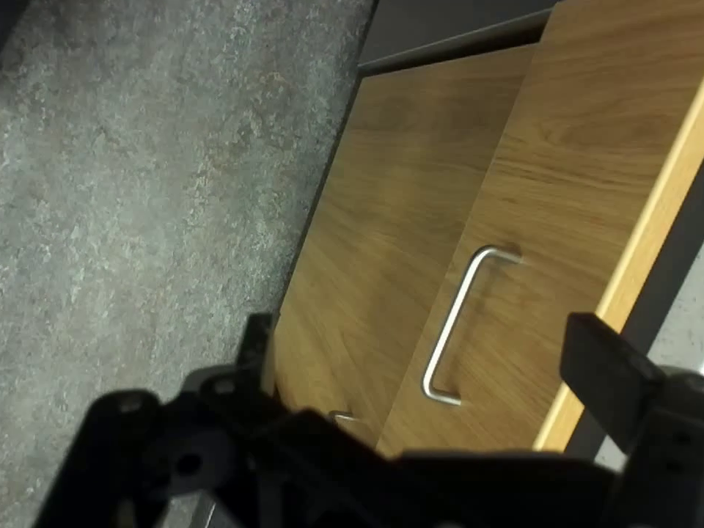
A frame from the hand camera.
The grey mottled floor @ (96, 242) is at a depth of 96.1cm.
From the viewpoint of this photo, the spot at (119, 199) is 95.5cm away.
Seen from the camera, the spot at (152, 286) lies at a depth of 101.3cm.
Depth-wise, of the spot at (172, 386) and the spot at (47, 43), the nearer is the spot at (47, 43).
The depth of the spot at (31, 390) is 99.6cm.
